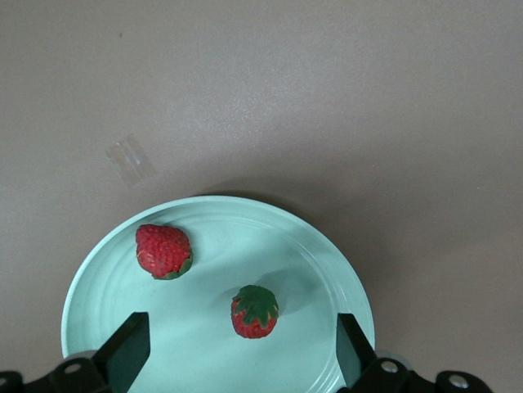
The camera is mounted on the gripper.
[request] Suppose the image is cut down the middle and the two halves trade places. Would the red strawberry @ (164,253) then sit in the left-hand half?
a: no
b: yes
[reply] a
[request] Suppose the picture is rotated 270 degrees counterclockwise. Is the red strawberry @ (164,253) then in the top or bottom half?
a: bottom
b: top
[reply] b
